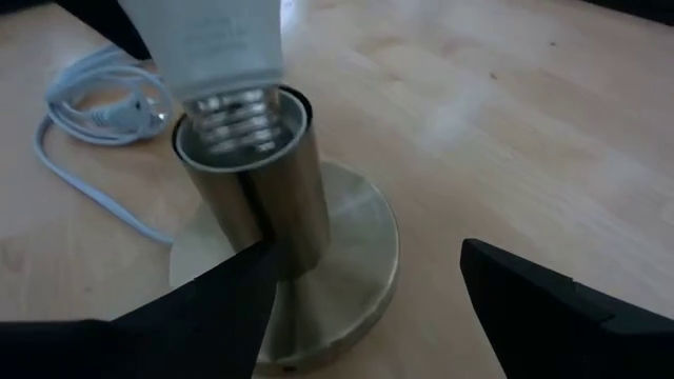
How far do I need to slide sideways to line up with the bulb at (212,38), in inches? Left: 1.6in
